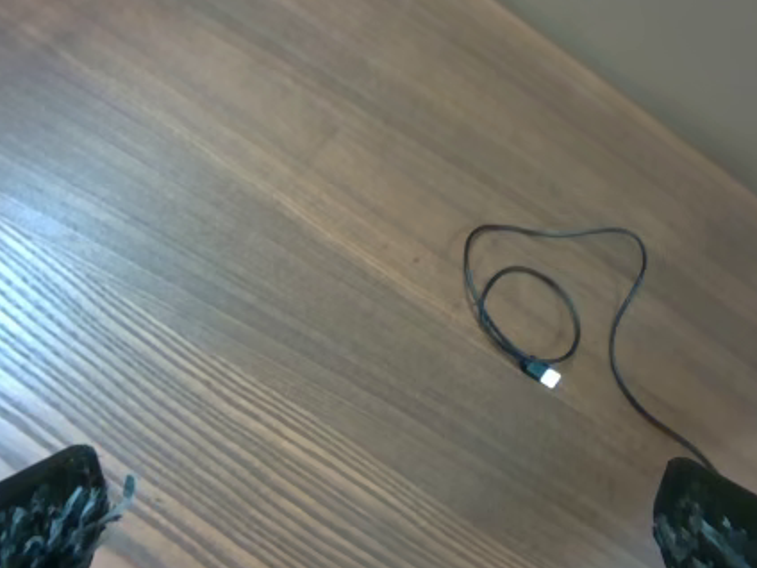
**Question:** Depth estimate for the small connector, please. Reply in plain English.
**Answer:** That's 18.7 inches.

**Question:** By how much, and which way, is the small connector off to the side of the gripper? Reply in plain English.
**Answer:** 4.7 inches right to line up with the small connector.

